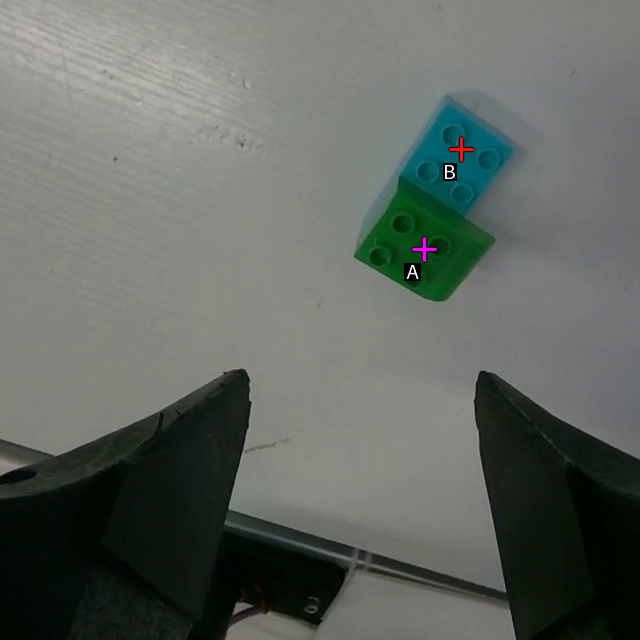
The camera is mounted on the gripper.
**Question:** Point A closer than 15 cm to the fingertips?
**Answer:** yes

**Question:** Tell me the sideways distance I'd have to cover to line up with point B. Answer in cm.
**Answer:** From here, 3.6 cm right.

